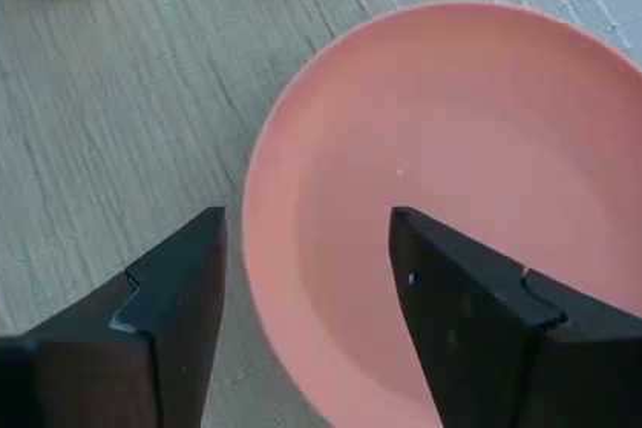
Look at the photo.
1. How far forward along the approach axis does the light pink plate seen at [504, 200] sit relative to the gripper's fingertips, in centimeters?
10.7 cm
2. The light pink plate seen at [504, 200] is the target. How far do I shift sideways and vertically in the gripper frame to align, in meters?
right by 0.095 m; down by 0.045 m
